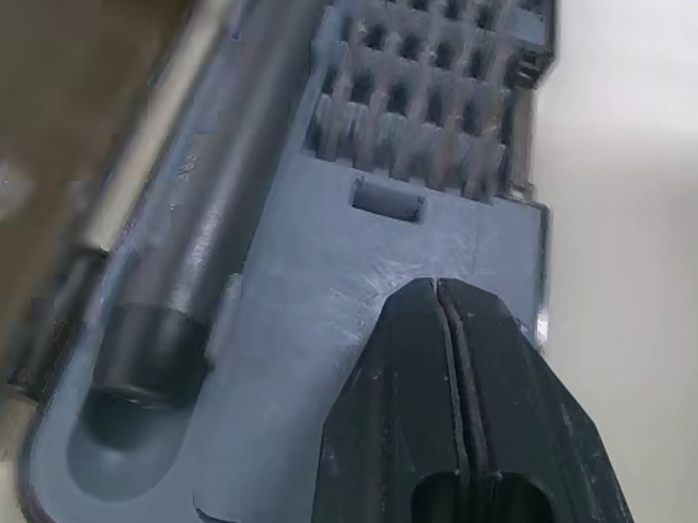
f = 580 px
The black driver handle at (228, 178) appears at a camera distance of 10.3 centimetres.
In this image, the depth of the spot at pixel (43, 507) is roughly 8.3 centimetres.
Measured point to point, the black driver handle at (228, 178) and the spot at pixel (143, 389) are 3.9 centimetres apart.
Along the camera's viewing axis, the spot at pixel (143, 389) is 8.5 centimetres out.
The estimated depth of the spot at pixel (336, 332) from the camera is 9.9 centimetres.
In this photo, of the spot at pixel (370, 209) and the spot at pixel (555, 38), the more distant one is the spot at pixel (555, 38).
The distance from the camera to the spot at pixel (317, 303) is 10.2 centimetres.
The depth of the spot at pixel (107, 488) is 8.6 centimetres.
